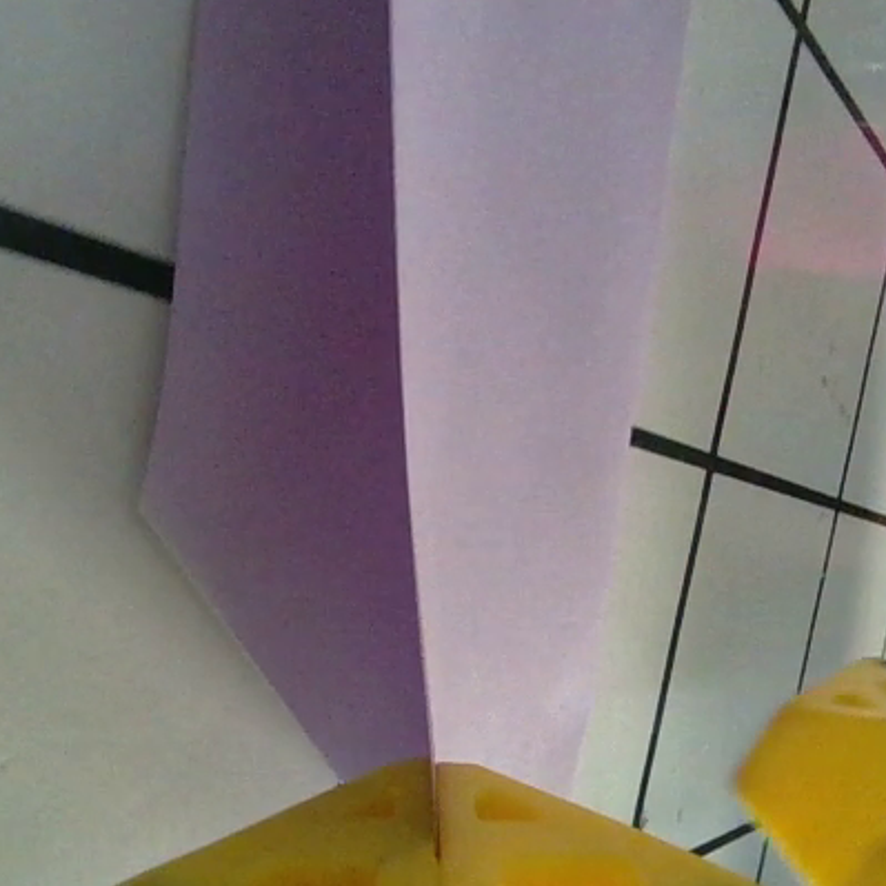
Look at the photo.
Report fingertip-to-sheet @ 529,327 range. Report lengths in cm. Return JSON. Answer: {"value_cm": 7.8}
